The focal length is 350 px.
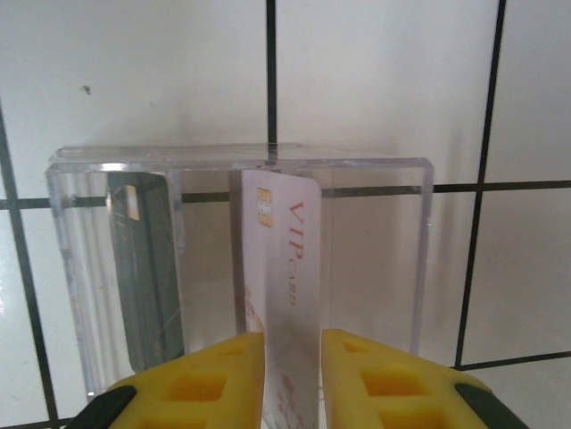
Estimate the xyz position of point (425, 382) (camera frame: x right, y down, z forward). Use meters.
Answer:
(0.025, 0.030, 0.063)

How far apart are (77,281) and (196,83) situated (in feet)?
0.305

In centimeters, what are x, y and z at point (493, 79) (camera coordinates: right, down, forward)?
(9.3, -6.2, 15.6)

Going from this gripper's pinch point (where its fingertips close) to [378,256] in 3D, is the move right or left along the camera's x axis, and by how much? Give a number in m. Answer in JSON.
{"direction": "right", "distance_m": 0.042}

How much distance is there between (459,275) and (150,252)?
5.79 inches

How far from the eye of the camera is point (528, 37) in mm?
155

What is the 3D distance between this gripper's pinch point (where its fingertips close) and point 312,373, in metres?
0.011

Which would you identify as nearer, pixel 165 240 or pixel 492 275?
pixel 165 240

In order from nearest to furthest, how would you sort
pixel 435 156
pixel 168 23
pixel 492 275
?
pixel 168 23 → pixel 435 156 → pixel 492 275

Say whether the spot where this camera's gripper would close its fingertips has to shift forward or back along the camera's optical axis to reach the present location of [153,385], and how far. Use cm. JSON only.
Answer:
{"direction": "back", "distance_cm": 2.9}

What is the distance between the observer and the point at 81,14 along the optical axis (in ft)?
0.403

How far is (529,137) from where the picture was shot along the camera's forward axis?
0.166m

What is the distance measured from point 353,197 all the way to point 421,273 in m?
0.054

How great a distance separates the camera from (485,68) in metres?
0.154

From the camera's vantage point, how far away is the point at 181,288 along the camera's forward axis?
15.0 centimetres

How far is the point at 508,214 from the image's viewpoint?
6.85 inches

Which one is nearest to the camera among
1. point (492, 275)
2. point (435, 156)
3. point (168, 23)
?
point (168, 23)

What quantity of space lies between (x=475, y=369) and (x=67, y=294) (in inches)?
8.21

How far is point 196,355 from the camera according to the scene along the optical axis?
7.5cm

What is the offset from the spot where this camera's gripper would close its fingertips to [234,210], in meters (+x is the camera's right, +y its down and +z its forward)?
(-0.023, -0.038, 0.055)

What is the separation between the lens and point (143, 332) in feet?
0.488

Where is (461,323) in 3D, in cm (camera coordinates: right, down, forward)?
(9.3, 5.5, 18.4)

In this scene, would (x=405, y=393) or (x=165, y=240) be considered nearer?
(x=405, y=393)

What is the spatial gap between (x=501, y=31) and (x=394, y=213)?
91 mm

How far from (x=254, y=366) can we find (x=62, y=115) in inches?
4.59

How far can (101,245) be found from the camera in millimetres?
141
